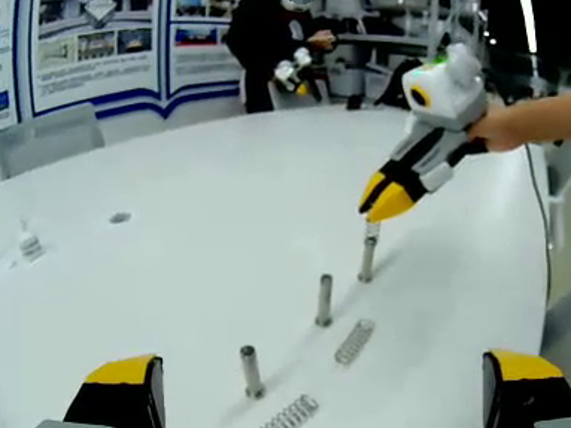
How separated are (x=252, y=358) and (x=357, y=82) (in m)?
2.588

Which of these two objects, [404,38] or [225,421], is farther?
[404,38]

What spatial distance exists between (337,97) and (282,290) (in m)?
2.450

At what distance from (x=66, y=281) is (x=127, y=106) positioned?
1971mm

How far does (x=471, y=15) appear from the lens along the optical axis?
230.9cm

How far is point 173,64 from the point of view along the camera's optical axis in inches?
80.55

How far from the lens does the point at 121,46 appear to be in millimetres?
1706

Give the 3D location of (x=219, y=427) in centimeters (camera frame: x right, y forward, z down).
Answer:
(-5.5, 20.1, 16.4)

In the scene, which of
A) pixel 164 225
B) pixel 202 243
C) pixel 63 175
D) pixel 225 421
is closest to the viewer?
pixel 225 421

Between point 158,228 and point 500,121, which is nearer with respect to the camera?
point 500,121

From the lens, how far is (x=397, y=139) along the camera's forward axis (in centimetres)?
100.1

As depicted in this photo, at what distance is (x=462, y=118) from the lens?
260 mm

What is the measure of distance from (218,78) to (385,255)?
7.808 ft

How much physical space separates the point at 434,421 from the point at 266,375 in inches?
5.84

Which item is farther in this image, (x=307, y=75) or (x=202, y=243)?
(x=307, y=75)

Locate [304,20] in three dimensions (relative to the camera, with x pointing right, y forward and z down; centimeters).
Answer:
(8.4, 153.3, -108.5)

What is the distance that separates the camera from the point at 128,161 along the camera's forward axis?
30.11 inches

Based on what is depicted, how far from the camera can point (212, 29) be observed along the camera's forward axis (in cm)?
213.1

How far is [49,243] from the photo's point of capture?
0.414 metres

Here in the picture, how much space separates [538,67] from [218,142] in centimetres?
488.2

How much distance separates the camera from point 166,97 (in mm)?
2119

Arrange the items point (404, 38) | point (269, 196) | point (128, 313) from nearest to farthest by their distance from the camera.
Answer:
point (128, 313), point (269, 196), point (404, 38)

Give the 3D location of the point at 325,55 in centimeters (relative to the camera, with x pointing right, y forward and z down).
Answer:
(34.5, 264.8, -146.0)
